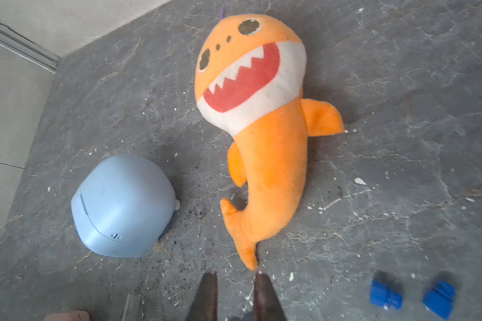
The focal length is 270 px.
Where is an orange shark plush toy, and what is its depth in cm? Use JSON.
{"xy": [252, 58], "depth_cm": 23.3}
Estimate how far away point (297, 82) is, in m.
0.244
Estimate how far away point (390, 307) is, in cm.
20.1
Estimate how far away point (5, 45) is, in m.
0.670
